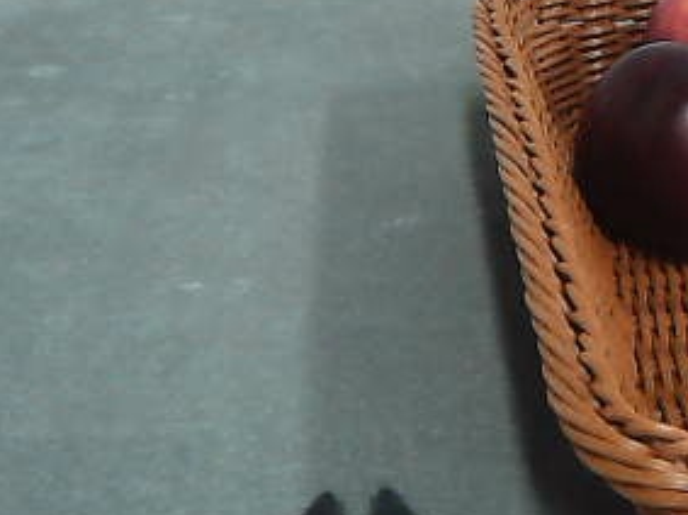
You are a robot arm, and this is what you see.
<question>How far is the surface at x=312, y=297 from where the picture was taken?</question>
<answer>361 mm</answer>
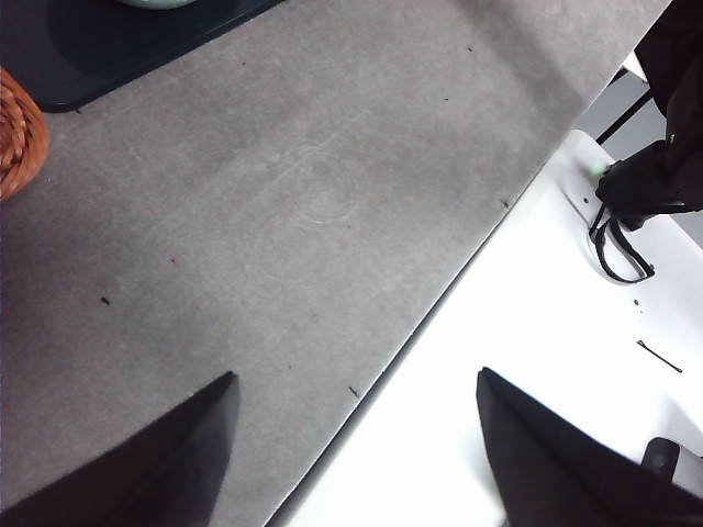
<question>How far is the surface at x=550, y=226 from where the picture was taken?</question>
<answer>451 mm</answer>
